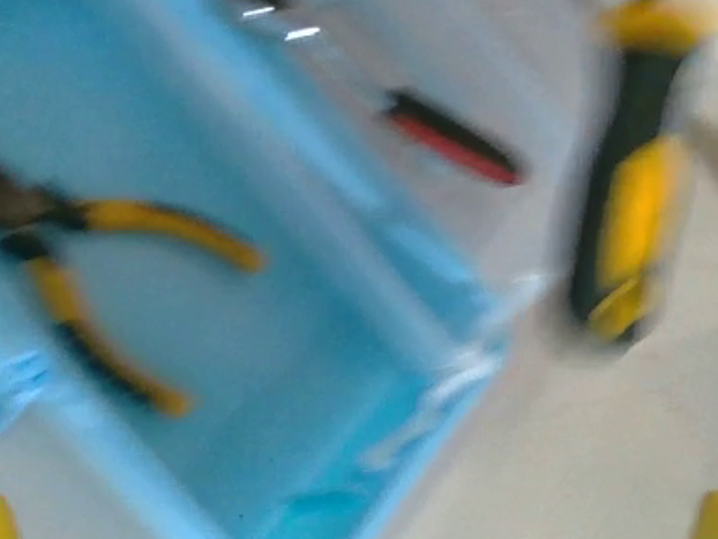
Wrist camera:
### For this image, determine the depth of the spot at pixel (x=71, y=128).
31.1 cm.

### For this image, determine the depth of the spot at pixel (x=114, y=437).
21.4 cm.

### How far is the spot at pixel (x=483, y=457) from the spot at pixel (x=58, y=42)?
27.9 cm.

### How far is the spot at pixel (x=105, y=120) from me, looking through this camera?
32.0 cm.

